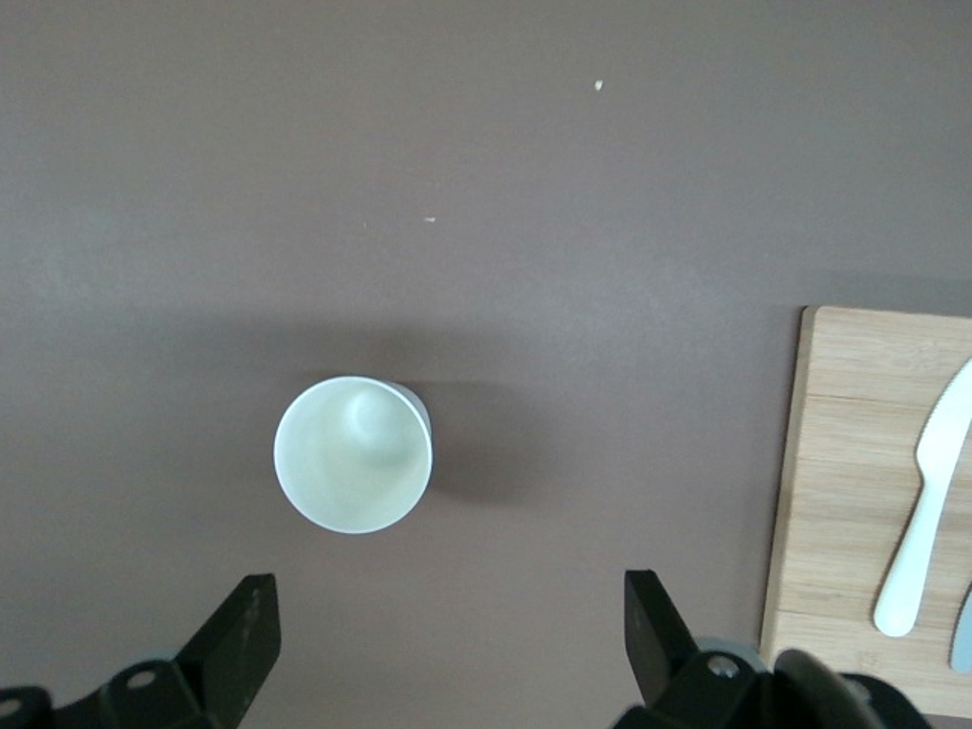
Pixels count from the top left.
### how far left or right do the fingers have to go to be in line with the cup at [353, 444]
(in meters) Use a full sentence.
The arm's lateral step to align the jaws with the cup at [353, 444] is 0.070 meters to the left.

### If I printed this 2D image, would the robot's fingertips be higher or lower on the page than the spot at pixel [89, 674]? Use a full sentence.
In the 2D image, the robot's fingertips appear higher than the spot at pixel [89, 674].

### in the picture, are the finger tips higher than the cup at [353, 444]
No.

